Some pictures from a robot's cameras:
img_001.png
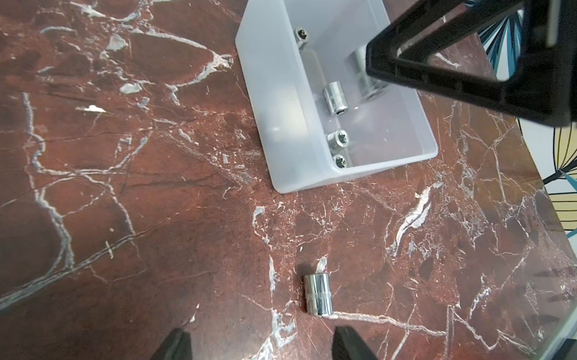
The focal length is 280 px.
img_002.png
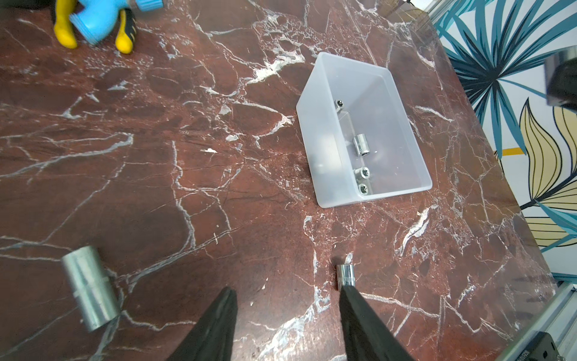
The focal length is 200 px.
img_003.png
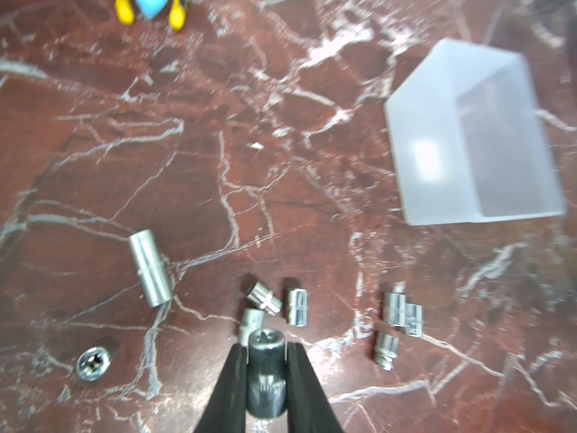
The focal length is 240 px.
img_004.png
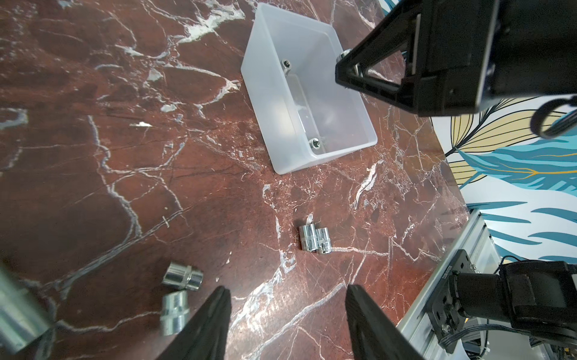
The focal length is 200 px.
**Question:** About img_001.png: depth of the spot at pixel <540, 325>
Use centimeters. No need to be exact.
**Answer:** 38 centimetres.

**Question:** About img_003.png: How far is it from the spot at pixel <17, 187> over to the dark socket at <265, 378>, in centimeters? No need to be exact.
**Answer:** 20 centimetres.

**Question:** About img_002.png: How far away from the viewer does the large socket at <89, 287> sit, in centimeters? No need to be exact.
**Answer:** 13 centimetres.

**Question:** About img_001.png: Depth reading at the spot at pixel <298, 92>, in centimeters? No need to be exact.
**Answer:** 17 centimetres.

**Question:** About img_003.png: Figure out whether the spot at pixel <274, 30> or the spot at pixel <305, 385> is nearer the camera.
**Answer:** The spot at pixel <305, 385>.

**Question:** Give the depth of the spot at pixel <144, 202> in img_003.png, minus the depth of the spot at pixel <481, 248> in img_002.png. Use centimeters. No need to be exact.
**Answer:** -17 centimetres.

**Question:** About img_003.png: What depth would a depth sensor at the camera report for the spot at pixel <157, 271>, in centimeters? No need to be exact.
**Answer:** 16 centimetres.

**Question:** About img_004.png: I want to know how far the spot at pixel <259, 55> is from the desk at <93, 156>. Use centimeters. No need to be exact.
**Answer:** 16 centimetres.

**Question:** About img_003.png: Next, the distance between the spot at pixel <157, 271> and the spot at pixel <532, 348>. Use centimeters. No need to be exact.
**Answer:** 40 centimetres.

